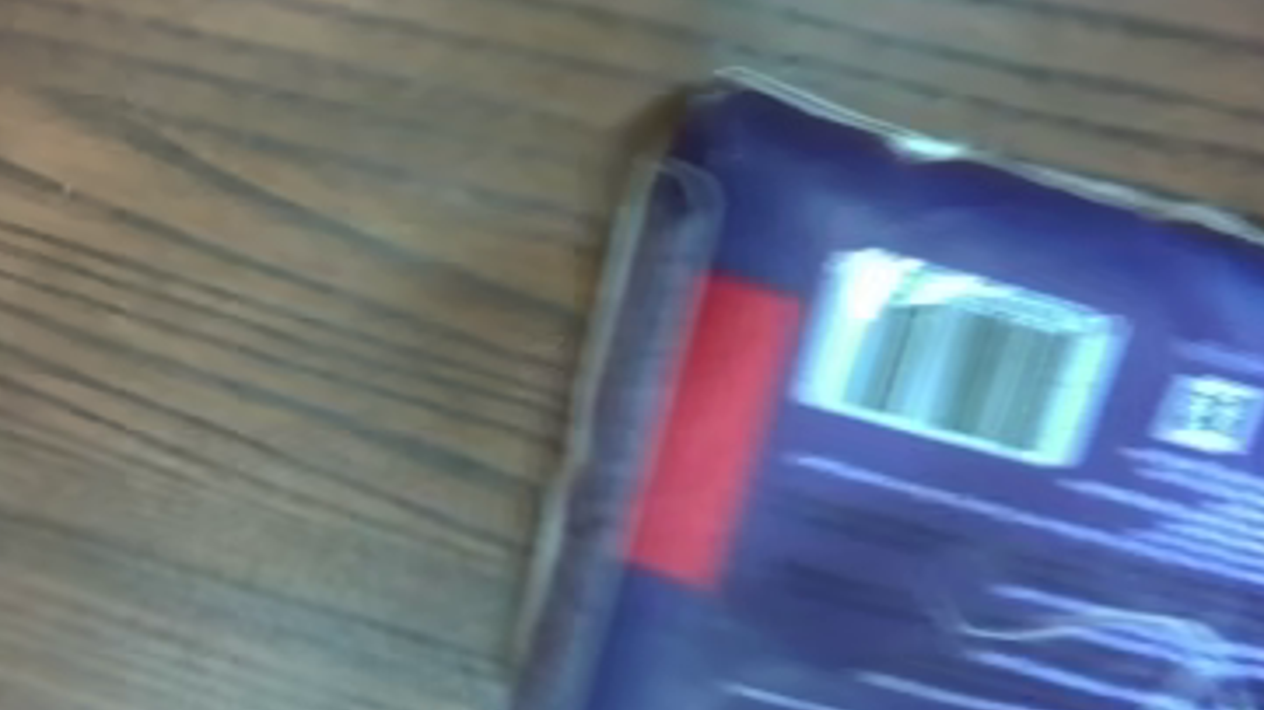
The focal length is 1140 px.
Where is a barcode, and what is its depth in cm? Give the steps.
Position in the image: (968, 358)
Edges: (815, 319), (1099, 395)
Size in pixels = sqrt((1099 - 815)**2 + (395 - 319)**2) = 294 px
Physical size ~ 3.4 cm
Depth = focal length * physical size / size in pixels = 1140 * 3.4 / 294 = 13.2 cm
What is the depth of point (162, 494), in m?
0.199
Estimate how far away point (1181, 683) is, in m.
0.137
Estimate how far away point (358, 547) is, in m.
0.199
